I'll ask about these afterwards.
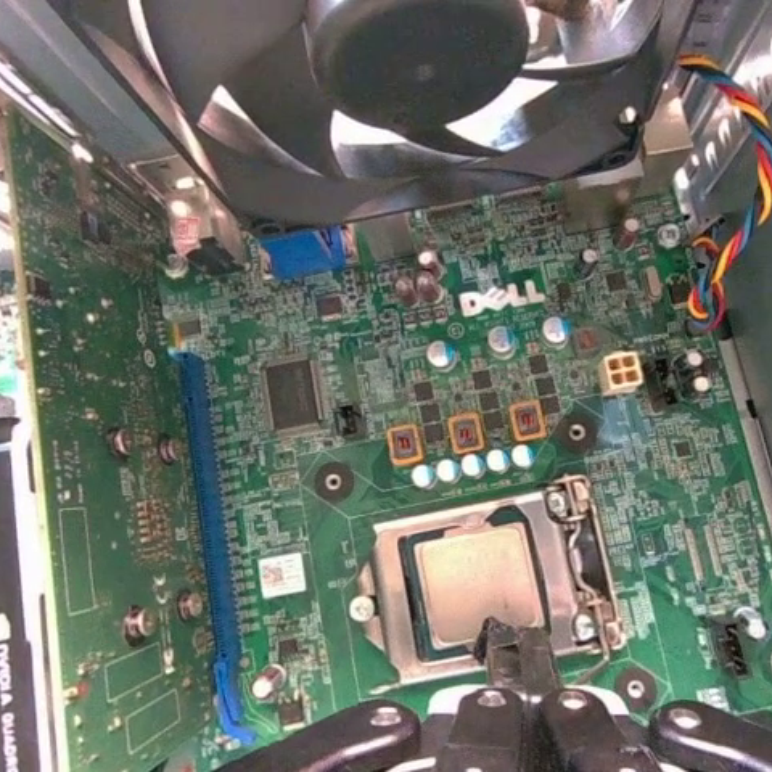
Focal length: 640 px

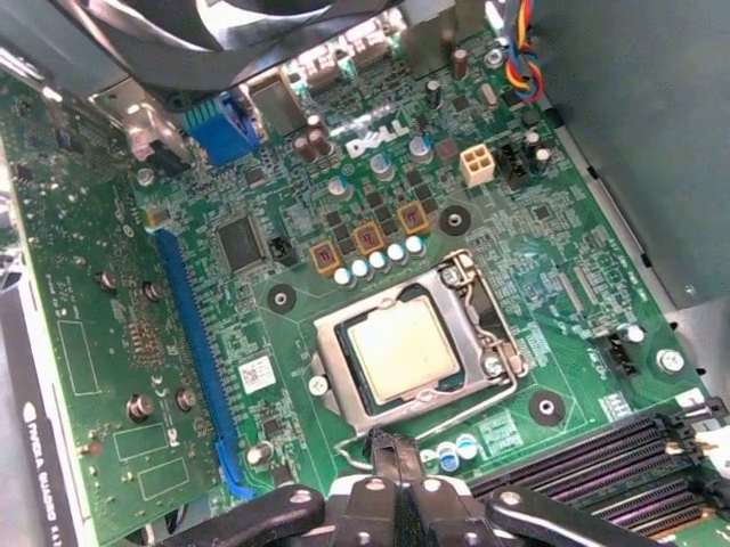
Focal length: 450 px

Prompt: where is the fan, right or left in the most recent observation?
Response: left

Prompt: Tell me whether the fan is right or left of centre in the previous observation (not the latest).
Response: right

